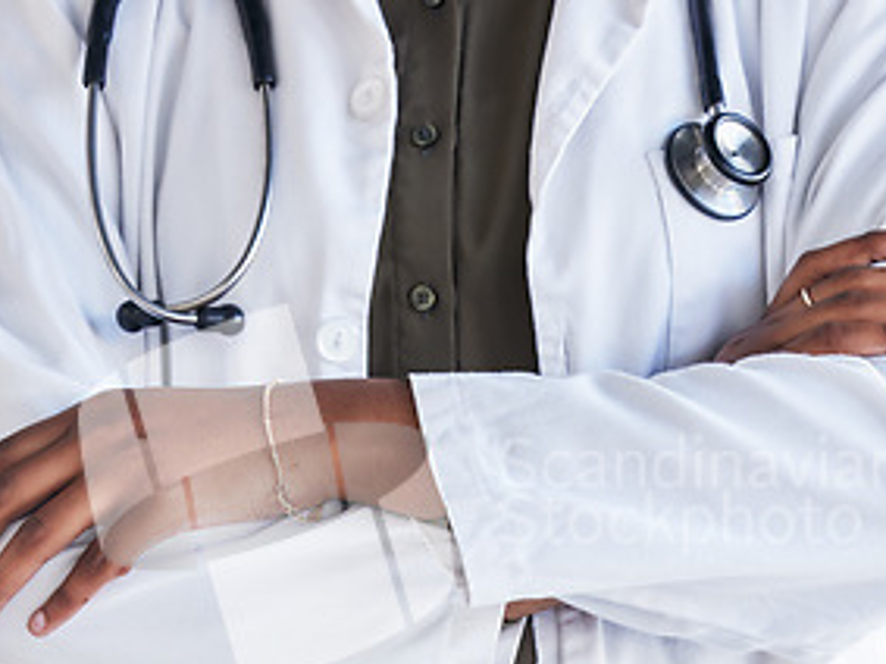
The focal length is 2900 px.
<question>need width of the stethoscope chest piece seen at (721, 164)
A: 0.023 m B: 0.044 m</question>
<answer>B: 0.044 m</answer>
<question>What is the distance between the camera and the stethoscope chest piece seen at (721, 164)?
A: 1.187 m B: 0.802 m</question>
<answer>A: 1.187 m</answer>
